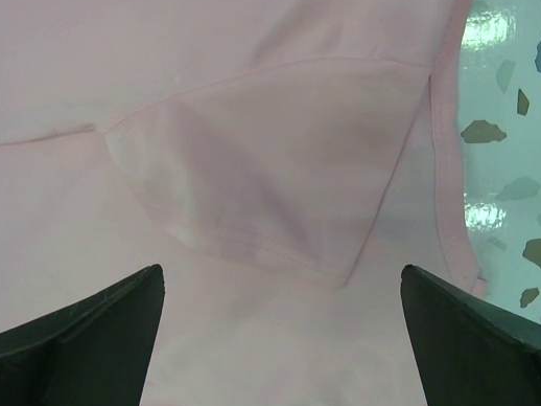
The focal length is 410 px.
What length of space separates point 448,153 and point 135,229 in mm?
191

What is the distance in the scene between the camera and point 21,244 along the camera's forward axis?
288mm

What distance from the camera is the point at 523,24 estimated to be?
19.0cm

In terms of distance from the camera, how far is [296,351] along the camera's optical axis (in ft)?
0.85

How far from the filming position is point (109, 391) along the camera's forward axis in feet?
0.34

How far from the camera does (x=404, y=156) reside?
21.6 centimetres

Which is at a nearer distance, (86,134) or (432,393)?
(432,393)

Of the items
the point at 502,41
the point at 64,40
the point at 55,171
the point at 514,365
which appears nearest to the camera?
the point at 514,365

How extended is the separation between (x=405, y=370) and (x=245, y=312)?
0.11 meters

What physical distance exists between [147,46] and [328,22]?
0.10m

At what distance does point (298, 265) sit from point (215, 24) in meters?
0.14

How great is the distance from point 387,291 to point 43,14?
0.25 meters

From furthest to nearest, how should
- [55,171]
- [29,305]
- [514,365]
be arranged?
[29,305] > [55,171] > [514,365]

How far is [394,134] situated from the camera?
8.45 inches

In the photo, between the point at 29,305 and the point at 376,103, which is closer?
the point at 376,103

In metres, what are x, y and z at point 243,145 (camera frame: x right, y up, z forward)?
(-0.015, 0.032, 0.235)

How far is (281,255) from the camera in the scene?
24.6 cm

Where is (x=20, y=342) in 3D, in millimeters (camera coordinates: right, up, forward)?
(-48, -27, 79)

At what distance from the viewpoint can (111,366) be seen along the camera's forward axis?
0.10m

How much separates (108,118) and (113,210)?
57 millimetres

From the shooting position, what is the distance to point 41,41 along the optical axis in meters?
0.25

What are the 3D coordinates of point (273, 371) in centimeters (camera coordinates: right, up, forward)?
(0.2, -11.2, 26.8)

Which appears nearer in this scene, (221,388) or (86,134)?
(86,134)
